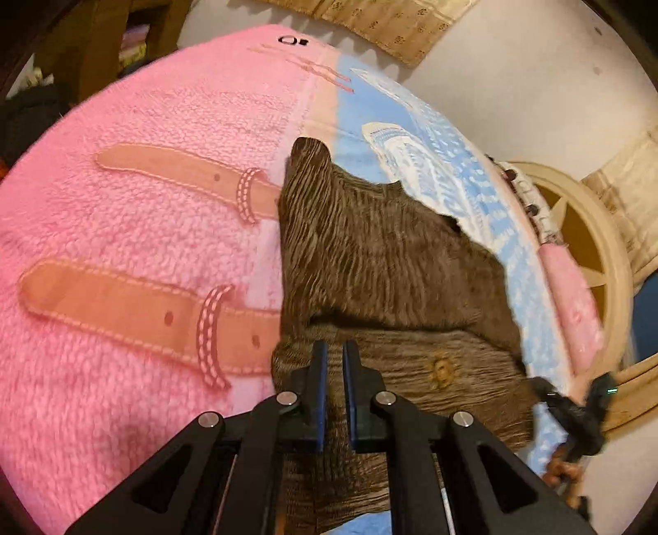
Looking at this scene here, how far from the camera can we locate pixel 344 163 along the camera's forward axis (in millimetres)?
270

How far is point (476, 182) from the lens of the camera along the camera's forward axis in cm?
61.2

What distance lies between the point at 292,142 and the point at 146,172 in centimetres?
15.2

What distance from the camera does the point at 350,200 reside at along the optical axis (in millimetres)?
243

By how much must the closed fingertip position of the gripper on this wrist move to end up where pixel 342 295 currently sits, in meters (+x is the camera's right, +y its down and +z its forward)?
(0.008, -0.026, 0.048)

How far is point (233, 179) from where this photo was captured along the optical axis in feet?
0.569

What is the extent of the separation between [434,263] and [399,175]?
0.150 metres

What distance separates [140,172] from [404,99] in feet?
3.025

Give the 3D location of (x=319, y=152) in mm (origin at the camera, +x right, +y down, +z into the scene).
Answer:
(-12, -127, 223)

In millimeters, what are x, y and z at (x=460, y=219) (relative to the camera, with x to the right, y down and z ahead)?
(223, -108, 387)

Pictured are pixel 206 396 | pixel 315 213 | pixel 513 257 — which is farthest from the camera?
pixel 513 257

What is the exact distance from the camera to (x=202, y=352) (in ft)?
0.388

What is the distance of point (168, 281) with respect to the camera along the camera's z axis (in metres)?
0.121

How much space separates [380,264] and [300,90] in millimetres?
315

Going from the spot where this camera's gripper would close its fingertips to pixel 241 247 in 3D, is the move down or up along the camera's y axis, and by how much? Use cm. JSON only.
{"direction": "up", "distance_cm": 5.8}

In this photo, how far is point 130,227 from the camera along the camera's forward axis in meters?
0.116

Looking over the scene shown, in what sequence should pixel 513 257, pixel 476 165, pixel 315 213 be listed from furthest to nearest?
pixel 476 165 > pixel 513 257 > pixel 315 213

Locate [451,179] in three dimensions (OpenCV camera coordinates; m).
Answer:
(0.262, -0.225, 0.475)

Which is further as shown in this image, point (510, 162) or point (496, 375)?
point (510, 162)

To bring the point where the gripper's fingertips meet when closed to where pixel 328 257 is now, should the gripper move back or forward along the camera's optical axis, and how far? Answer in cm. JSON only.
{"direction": "forward", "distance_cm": 5.5}

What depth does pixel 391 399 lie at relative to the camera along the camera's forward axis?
2.88 inches

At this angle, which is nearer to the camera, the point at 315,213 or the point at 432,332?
the point at 315,213

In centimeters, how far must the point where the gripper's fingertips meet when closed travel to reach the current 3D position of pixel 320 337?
2.8

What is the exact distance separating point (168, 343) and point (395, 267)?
19.4 cm

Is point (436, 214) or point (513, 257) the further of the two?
point (513, 257)

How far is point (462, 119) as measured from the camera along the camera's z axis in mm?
1659

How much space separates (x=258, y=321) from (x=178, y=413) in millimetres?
72
